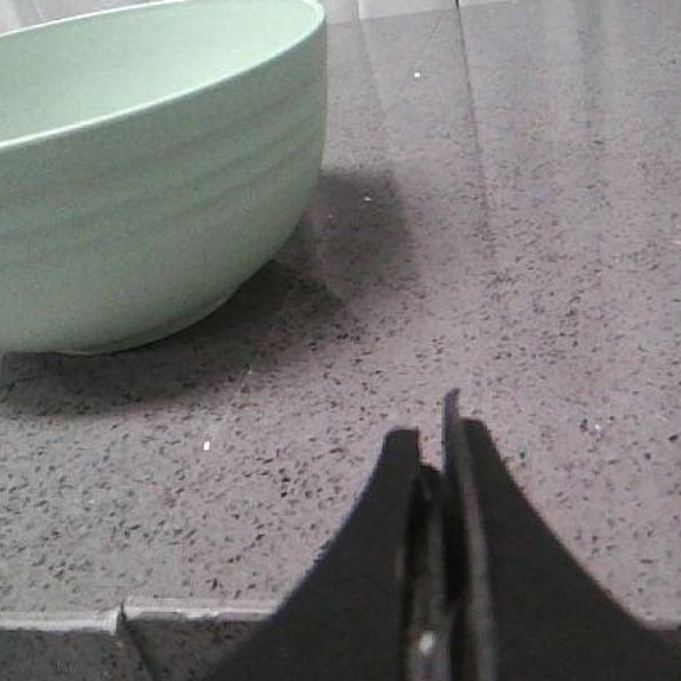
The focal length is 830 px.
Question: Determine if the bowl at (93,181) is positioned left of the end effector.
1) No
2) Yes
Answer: 2) Yes

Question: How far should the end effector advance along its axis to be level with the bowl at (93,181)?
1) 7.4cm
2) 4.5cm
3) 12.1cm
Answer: 3) 12.1cm

